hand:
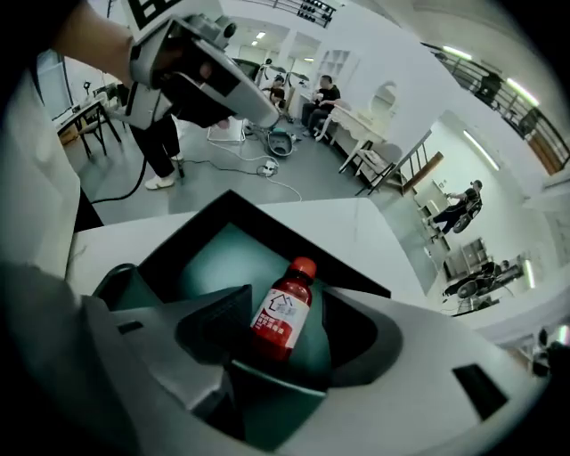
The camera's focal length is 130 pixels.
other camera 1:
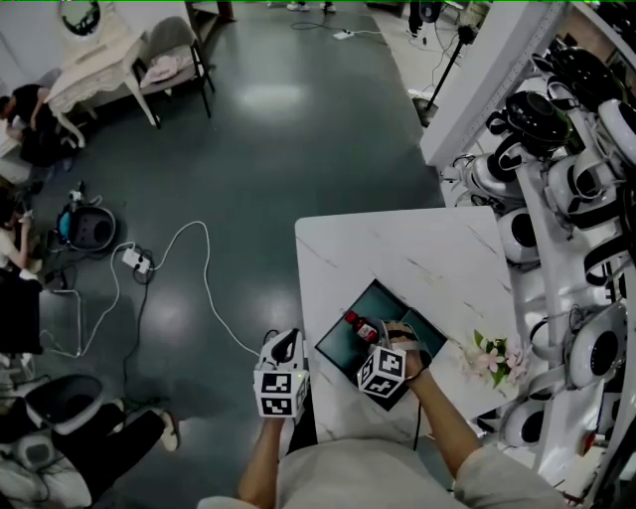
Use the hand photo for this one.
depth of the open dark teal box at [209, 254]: 6.4 inches
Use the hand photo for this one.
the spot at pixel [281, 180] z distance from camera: 57.6 inches
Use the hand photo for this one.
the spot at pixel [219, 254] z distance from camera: 6.5 inches
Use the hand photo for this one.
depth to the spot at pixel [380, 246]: 10.3 inches
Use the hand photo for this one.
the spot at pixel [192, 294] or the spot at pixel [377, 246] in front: the spot at pixel [192, 294]
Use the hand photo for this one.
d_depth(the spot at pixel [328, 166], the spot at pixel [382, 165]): 18.7 inches
